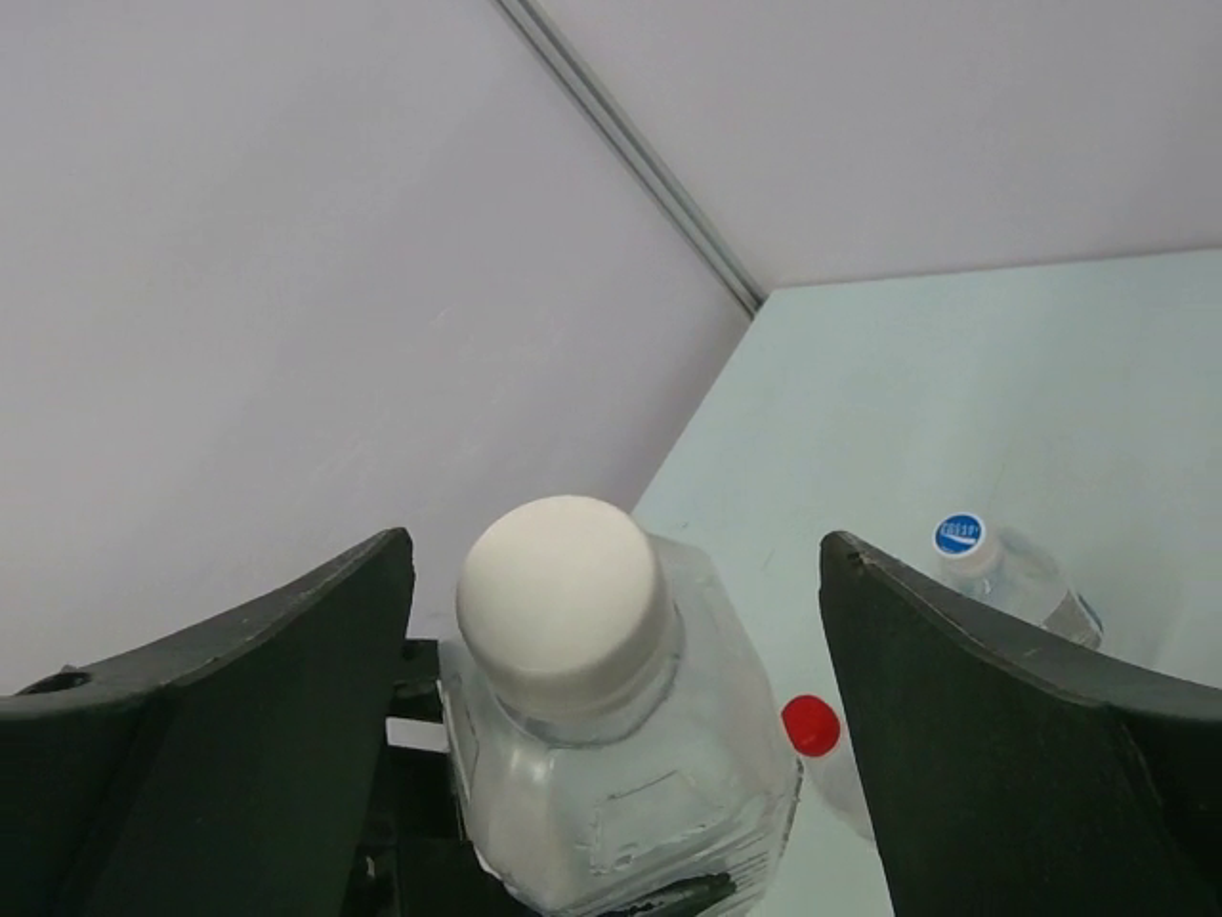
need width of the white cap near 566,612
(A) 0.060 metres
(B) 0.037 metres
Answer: (B) 0.037 metres
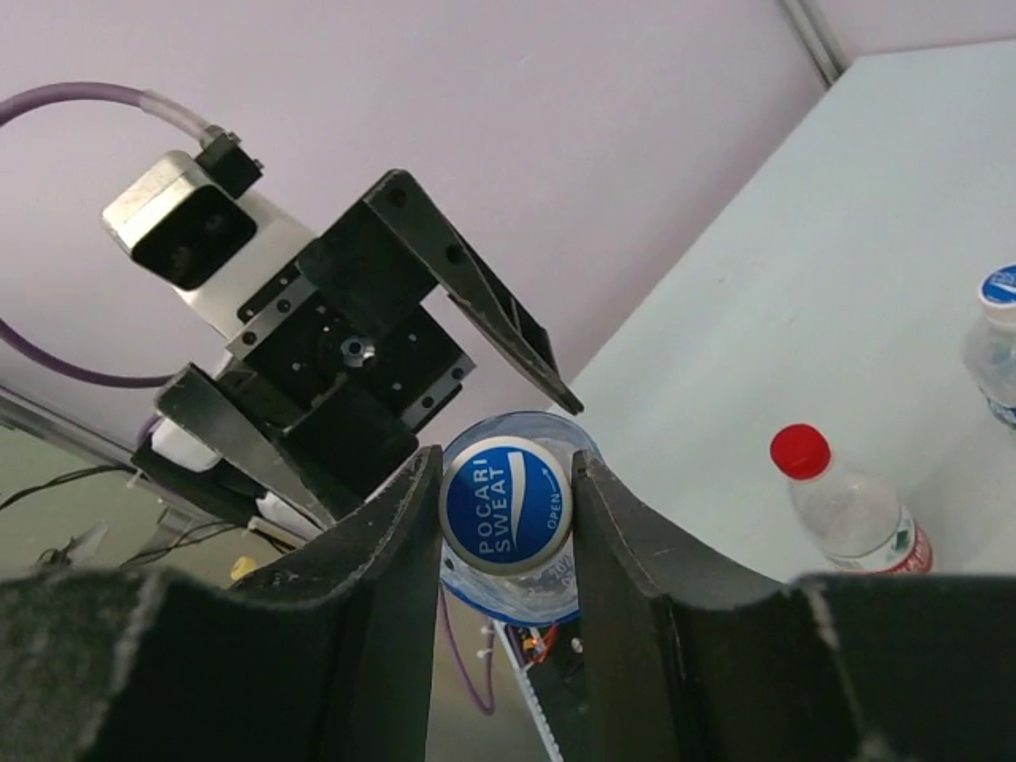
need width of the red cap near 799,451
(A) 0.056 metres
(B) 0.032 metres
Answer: (B) 0.032 metres
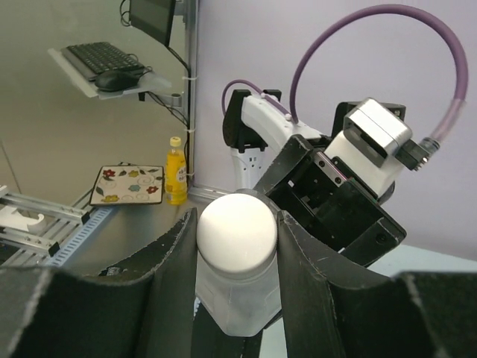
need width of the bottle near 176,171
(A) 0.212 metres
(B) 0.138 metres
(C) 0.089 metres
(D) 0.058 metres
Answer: (D) 0.058 metres
